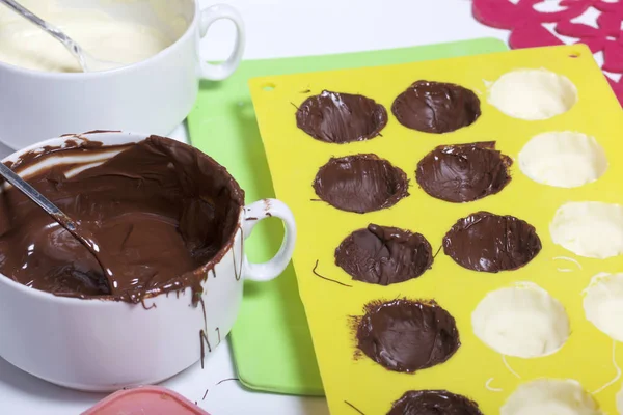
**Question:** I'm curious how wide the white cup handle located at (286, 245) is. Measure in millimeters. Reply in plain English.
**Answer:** 23 mm

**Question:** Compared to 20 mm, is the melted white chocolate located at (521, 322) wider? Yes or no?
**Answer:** yes

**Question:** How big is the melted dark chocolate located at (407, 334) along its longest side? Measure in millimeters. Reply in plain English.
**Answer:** It comes to about 45 mm.

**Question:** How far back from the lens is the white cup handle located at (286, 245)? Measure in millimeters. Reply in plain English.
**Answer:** It's roughly 624 mm from the lens.

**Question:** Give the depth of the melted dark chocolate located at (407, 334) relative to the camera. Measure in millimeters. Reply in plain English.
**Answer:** Around 627 mm.

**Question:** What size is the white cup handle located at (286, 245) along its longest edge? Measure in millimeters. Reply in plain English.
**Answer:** Around 36 mm, longest side.

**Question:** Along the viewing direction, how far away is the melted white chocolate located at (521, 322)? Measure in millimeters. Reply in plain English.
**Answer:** I'd estimate 636 mm.

